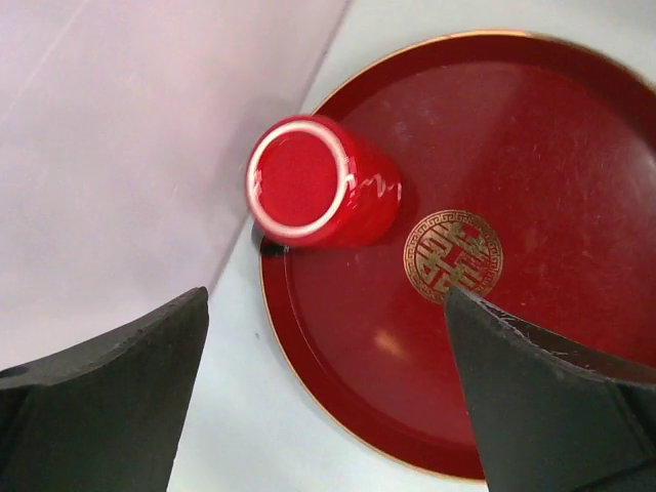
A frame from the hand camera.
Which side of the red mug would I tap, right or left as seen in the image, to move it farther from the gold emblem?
right
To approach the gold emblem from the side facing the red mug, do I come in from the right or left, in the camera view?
left
